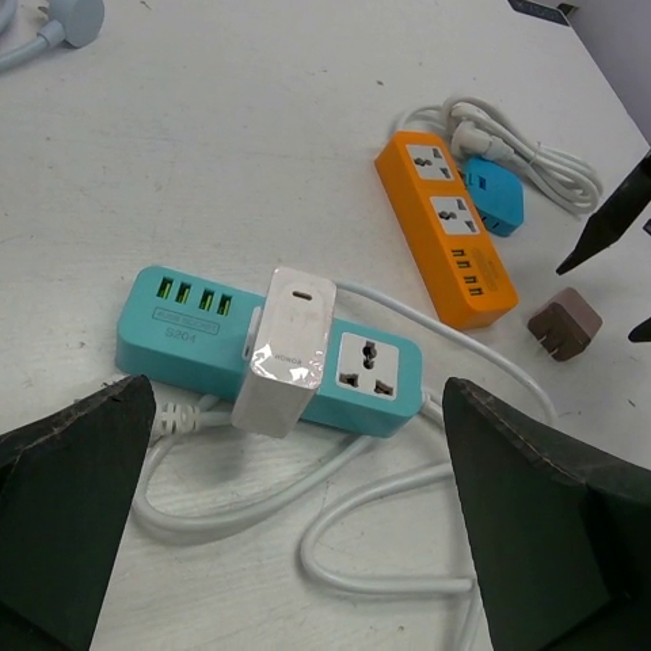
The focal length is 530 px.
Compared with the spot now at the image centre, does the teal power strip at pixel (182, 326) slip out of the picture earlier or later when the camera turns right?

earlier

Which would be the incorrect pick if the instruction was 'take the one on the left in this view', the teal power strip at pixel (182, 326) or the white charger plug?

the white charger plug

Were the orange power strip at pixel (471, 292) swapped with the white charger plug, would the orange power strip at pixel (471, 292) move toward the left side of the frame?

yes

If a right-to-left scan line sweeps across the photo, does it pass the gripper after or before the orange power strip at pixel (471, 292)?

after

